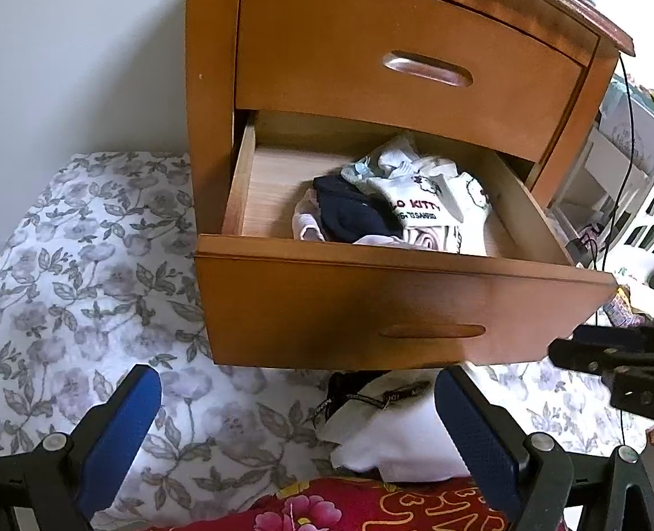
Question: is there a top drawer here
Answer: Yes.

